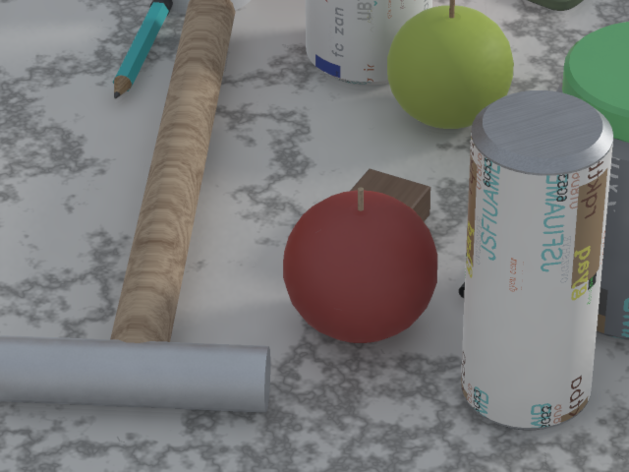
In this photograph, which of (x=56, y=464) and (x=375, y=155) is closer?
(x=56, y=464)

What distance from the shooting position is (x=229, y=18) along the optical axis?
43.06 inches

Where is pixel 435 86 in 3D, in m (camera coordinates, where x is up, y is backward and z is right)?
(0.070, -1.012, 0.056)

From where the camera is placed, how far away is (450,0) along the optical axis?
1.016m

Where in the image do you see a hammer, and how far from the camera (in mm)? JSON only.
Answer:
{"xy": [155, 273], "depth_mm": 919}

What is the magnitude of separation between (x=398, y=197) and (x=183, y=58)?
0.482 feet

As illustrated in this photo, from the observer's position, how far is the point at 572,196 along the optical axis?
80.2 centimetres

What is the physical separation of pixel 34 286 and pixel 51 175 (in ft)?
0.274

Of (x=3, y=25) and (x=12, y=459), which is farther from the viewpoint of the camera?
(x=3, y=25)

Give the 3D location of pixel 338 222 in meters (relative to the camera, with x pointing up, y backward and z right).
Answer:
(0.005, -0.890, 0.010)

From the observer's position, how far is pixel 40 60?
109.9 centimetres

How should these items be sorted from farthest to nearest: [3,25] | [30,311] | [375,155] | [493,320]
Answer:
[3,25] > [375,155] > [30,311] > [493,320]

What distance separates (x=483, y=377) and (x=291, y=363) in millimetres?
89

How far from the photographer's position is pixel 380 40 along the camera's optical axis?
1055 mm

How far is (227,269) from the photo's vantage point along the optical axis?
0.961 m

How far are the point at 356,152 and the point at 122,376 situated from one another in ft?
0.686

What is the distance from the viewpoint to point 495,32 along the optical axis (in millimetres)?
1023

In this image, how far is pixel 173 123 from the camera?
1.008 meters
